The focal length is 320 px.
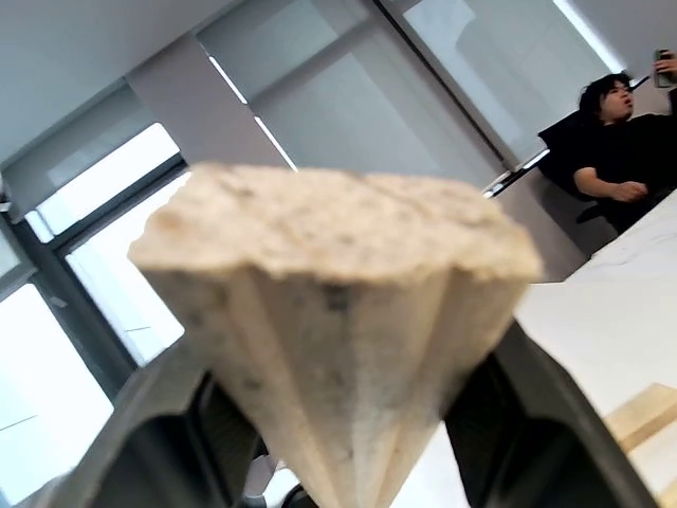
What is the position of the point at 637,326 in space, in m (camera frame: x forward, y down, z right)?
(0.465, 0.082, 0.430)

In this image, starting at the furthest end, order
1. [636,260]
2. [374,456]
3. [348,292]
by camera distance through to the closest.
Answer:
[636,260], [374,456], [348,292]

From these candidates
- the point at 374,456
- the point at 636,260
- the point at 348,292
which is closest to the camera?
the point at 348,292

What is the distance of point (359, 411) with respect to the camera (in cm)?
6.2

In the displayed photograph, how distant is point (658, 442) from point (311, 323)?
40.9 centimetres

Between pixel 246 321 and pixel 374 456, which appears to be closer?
pixel 246 321

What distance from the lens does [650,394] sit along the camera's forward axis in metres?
0.333

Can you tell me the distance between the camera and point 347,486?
0.084m

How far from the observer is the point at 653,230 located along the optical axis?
0.690 meters

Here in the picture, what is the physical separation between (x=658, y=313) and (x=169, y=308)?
63.2 centimetres

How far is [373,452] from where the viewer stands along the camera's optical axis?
0.072 meters

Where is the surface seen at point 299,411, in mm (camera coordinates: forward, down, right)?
(63, 28, -8)

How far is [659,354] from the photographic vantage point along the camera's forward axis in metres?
0.396

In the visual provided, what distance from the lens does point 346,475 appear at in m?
0.079

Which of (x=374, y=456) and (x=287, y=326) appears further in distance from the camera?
(x=374, y=456)

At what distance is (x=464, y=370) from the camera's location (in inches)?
2.44

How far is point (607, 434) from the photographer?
51mm

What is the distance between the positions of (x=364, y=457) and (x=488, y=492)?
2.6 centimetres

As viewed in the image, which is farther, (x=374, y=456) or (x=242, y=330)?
(x=374, y=456)

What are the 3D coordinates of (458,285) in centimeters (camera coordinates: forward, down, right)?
(5.0, 0.2, 1.8)

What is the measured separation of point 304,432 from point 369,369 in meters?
0.023

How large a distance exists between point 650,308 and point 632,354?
107 millimetres

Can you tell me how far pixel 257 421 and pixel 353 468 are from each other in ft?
0.092
